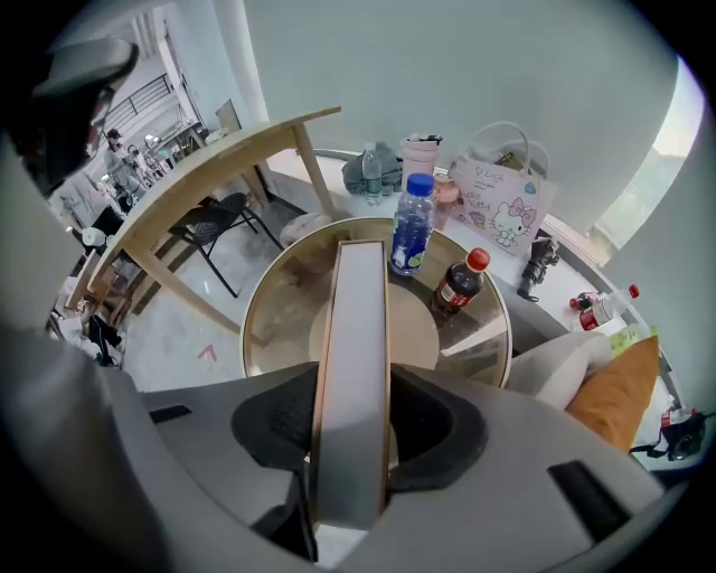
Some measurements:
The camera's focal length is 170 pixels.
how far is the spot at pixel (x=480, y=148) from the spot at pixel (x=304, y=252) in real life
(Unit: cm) 64.0 cm.
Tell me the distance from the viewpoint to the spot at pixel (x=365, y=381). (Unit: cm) 8.9 cm.
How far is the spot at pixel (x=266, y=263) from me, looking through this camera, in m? 1.084 m.
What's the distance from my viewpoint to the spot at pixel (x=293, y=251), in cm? 46.0 cm.
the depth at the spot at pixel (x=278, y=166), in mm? 1000 mm.
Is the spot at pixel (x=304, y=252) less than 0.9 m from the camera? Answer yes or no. Yes.
